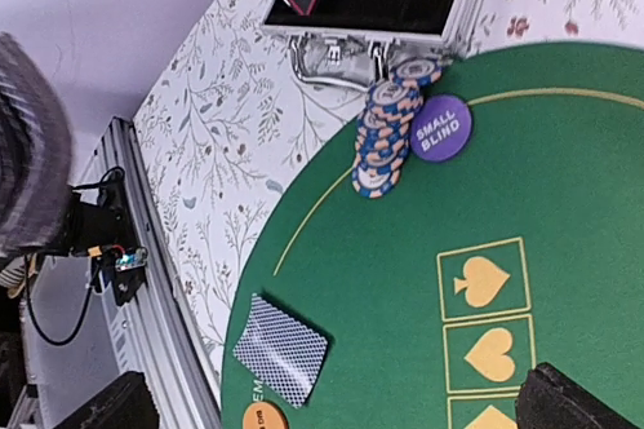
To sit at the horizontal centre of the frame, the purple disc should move left.
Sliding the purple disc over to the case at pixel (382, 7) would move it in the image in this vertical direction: up.
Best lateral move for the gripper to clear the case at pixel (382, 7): left.
